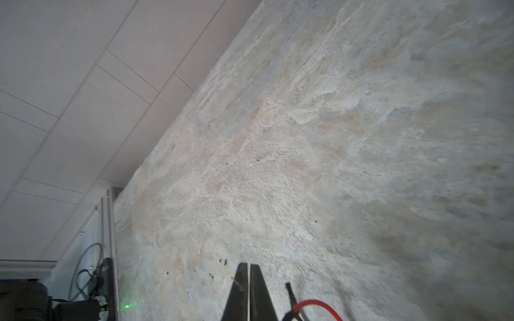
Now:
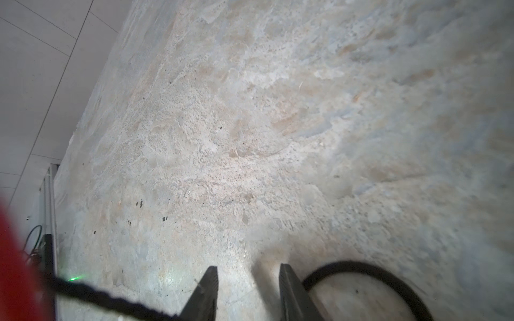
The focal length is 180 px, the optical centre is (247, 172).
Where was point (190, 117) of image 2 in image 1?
[281, 199]
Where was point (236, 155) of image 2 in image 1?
[334, 251]
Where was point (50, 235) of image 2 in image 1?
[111, 259]
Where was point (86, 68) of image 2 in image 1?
[160, 113]
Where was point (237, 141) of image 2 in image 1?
[335, 240]
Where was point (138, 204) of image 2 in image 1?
[222, 261]
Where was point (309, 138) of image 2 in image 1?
[409, 262]
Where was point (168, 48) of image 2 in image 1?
[254, 128]
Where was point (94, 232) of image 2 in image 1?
[166, 272]
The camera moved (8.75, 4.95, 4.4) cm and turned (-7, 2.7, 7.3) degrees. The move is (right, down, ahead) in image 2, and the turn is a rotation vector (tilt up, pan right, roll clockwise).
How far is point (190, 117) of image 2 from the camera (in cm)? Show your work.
In image 1: (281, 199)
Lens distortion: small
With the camera's turn undone = (281, 199) rotated by (7, -2.7, -7.3) degrees = (274, 173)
Shift in x = 274 - 190 = 84 px
Pixels from centre = 274 - 247 = 27 px
Depth = (focal length × move right - pixels from centre × move ahead) / shift = (180 × 8.75 - 27 × 4.4) / 84 = (1575 - 118.8) / 84 = 1456.2 / 84 = 17.3 cm
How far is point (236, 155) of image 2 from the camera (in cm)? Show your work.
In image 1: (334, 251)
Lens distortion: small, but non-square pixels can throw off triangulation
Depth ≈ 13.4 cm
